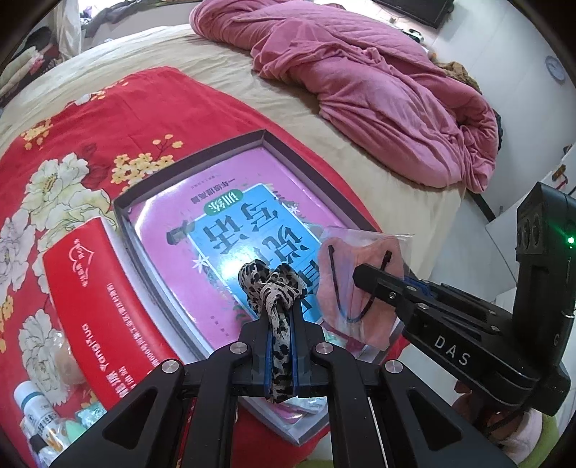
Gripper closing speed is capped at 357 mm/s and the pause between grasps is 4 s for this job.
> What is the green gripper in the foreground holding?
The gripper is black, not green; it's at a leopard-print cloth.
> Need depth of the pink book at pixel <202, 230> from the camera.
22.8 cm
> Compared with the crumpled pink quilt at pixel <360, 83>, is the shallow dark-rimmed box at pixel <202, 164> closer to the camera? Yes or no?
Yes
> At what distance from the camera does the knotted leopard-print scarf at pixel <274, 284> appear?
12.0 cm
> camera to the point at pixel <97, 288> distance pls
10.6 cm
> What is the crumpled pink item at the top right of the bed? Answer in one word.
Quilt
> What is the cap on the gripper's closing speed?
The gripper's closing speed is capped at 357 mm/s.
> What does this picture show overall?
A black gripper reaches toward a leopard-print cloth over a shallow dark-rimmed box on a bed, with a red patterned box, a red floral cloth and a crumpled pink quilt nearby.
